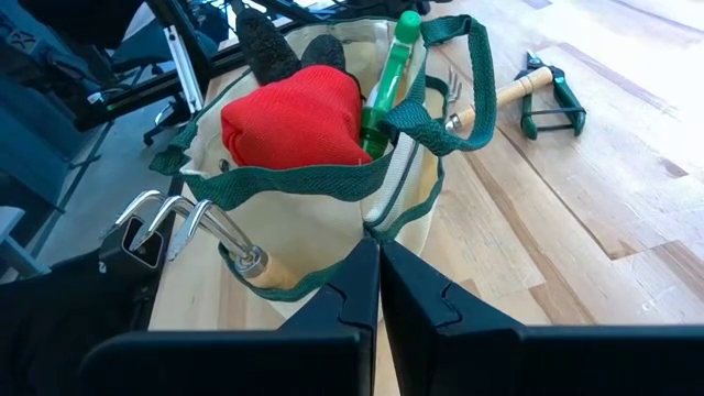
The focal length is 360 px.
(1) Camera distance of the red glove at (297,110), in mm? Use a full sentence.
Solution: The red glove at (297,110) lies at roughly 178 mm from the camera.
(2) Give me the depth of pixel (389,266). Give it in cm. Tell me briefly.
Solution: Pixel (389,266) has a depth from the camera of 8.5 cm.
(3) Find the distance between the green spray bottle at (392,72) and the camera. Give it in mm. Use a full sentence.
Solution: The camera is separated from the green spray bottle at (392,72) by 221 mm.
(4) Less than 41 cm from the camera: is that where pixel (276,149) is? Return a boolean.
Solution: True
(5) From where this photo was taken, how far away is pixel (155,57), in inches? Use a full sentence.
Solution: The estimated depth of pixel (155,57) from the camera is 76.6 in.
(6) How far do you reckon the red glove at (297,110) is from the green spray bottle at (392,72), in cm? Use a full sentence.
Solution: The segment joining the red glove at (297,110) and the green spray bottle at (392,72) has a length of 7.5 cm.
